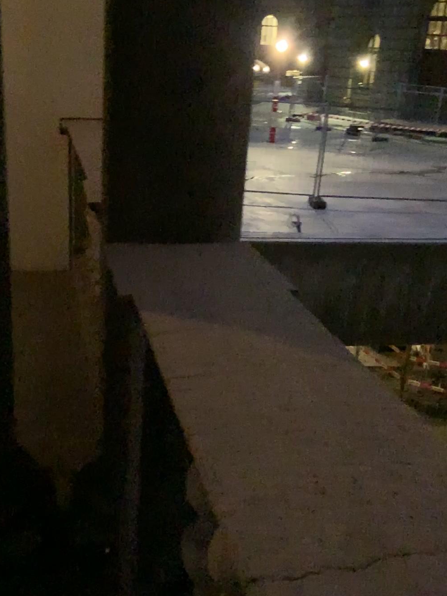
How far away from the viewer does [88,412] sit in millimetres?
2967

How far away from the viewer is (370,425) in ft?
3.27

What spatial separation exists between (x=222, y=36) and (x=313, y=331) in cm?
86

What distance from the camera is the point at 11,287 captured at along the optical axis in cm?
429

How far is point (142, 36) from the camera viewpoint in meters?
1.77

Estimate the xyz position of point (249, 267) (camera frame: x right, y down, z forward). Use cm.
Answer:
(6, -7, 169)

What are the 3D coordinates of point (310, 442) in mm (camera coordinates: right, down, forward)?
(113, 188, 934)

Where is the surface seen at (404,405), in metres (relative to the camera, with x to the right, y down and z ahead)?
(0.28, 0.17, 1.12)

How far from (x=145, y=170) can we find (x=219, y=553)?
103 cm

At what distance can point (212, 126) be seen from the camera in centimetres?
186

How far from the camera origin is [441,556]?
73cm

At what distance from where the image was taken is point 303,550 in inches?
29.0

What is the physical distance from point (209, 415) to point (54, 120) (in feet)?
12.4

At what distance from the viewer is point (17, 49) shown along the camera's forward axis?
4.26 metres

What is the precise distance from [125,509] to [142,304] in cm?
92

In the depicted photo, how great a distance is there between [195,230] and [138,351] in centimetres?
36

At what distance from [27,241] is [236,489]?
4.00 meters

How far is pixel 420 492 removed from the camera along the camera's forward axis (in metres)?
0.85
